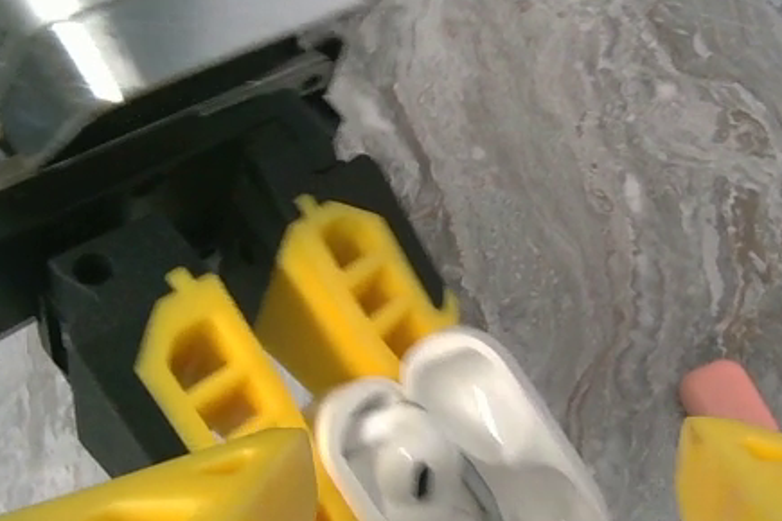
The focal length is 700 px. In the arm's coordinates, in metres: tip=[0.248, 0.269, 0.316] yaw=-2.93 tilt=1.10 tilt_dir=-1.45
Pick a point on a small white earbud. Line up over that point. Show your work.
Small white earbud: at (419, 466)
Where the gripper would land: (457, 517)
Offset right in the picture ≈ -0.008 m
Offset up in the picture ≈ 0.007 m
Picture right, in the arm's axes = (cos(yaw), sin(yaw)) = (cos(-2.93), sin(-2.93)) = (-0.978, -0.210)
Picture up, in the arm's axes = (-sin(yaw), cos(yaw)) = (0.210, -0.978)
Move = offset right · picture right + offset up · picture up = -0.008 · (-0.978, -0.210) + 0.007 · (0.210, -0.978) = (0.009, -0.005) m
Goal = tip + move = (0.248, 0.269) + (0.009, -0.005) = (0.257, 0.264) m
Distance to move = √(0.009² + (-0.005)²) = 0.010 m
Lined up already (within 0.02 m)? 0.010 < 0.02, so yes
